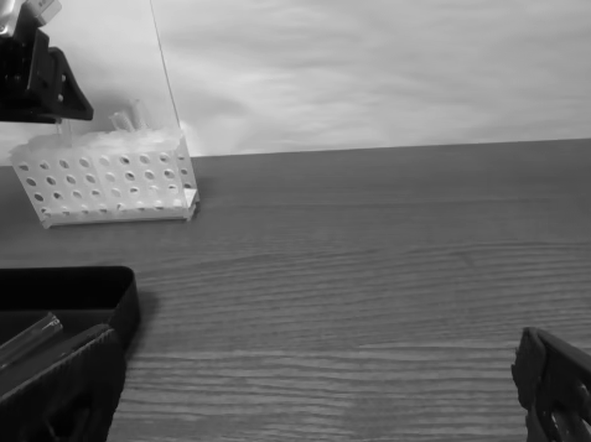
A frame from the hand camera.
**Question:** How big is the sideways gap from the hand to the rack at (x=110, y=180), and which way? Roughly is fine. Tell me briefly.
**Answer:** For the rack at (x=110, y=180): 24cm left.

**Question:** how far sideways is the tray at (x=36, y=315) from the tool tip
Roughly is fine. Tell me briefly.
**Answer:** From here, 25cm left.

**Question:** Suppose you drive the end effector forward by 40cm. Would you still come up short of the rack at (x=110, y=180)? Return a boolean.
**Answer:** false

